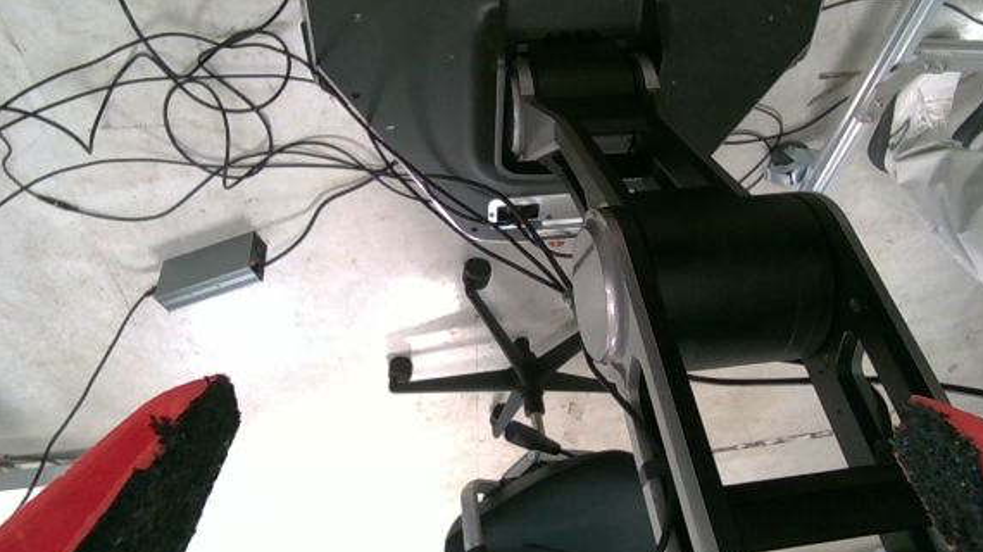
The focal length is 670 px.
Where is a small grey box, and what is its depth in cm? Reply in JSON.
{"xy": [207, 269], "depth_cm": 129.3}
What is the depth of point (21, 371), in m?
1.497
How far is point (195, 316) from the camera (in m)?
1.451
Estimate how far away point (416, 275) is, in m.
1.470
